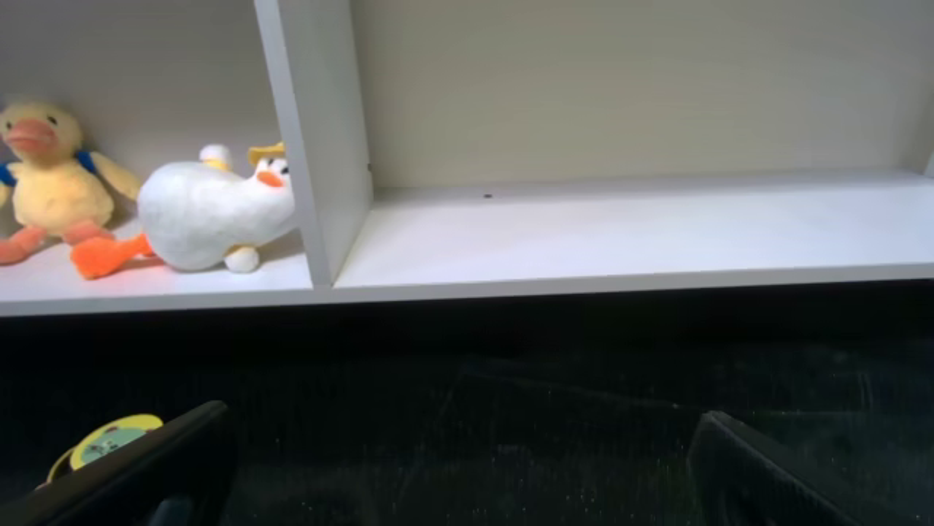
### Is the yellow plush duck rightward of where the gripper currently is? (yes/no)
no

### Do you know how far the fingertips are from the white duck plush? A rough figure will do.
about 28 centimetres

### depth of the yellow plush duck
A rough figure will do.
about 38 centimetres

